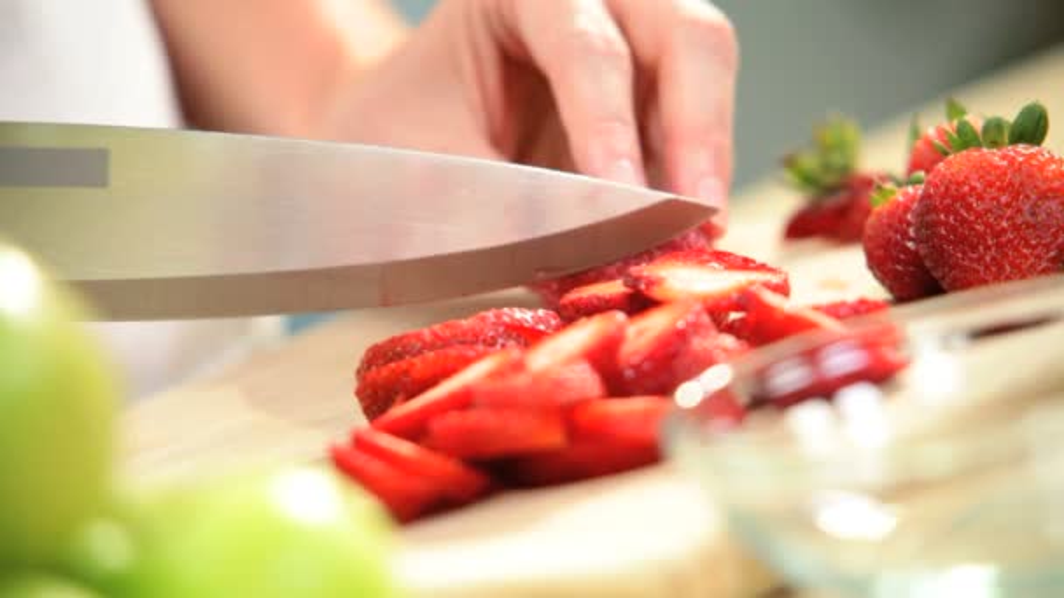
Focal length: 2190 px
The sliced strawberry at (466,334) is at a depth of 44 centimetres.
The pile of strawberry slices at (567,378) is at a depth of 39 centimetres.
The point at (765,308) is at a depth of 42 centimetres.
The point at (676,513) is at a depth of 36 centimetres.
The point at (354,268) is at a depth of 50 centimetres.
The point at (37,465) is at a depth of 29 centimetres.
